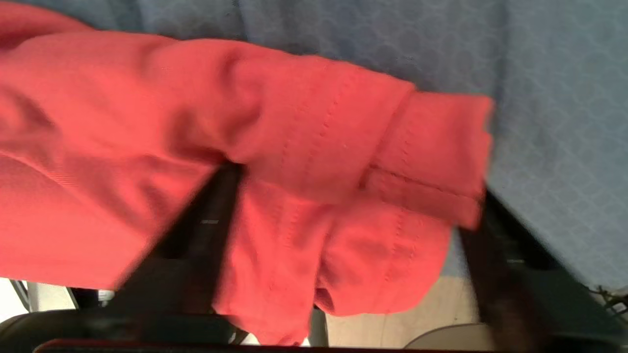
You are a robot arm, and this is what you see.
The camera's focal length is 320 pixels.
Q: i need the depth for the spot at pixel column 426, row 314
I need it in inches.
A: 35.8
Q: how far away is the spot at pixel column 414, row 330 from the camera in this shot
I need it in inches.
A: 37.0
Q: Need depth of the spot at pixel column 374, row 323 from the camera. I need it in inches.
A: 36.5
